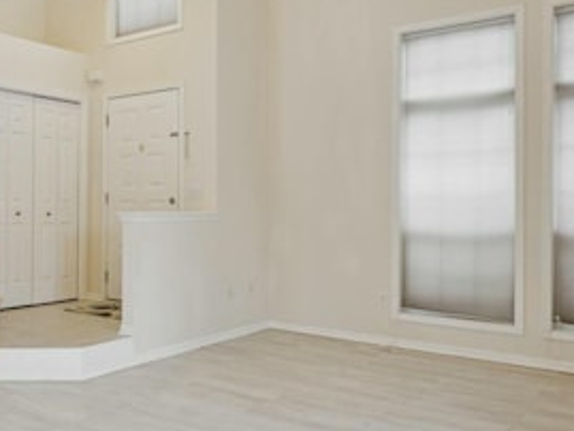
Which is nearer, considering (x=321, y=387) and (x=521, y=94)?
(x=321, y=387)

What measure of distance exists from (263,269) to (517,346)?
7.94 feet

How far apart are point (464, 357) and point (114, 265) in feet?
12.1

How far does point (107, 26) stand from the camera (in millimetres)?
6972

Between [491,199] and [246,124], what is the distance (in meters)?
2.39

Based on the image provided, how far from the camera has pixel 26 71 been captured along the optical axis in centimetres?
628

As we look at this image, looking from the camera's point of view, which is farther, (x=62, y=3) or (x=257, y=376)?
(x=62, y=3)

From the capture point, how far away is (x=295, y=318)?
6709 millimetres

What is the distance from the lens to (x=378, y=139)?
20.8 ft

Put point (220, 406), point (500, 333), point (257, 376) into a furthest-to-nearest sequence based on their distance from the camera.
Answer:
point (500, 333) → point (257, 376) → point (220, 406)

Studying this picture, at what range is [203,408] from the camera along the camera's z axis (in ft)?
13.3

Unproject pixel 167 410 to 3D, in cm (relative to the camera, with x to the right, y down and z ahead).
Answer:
(-79, 127, 395)

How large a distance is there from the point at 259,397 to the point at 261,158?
3045mm

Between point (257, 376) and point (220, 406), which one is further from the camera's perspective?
point (257, 376)

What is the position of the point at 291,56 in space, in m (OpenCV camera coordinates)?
(-0.01, -1.69, 6.74)

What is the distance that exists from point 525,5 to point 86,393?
15.5 ft

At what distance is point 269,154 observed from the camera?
22.5 feet

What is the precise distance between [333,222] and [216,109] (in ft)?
5.42

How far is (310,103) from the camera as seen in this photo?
6.64 meters

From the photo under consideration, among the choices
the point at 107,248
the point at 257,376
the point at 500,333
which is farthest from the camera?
the point at 107,248

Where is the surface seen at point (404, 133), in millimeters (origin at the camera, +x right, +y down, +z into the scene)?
(1042, -781, 6279)

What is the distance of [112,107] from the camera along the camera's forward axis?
6892mm

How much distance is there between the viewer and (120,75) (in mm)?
6844
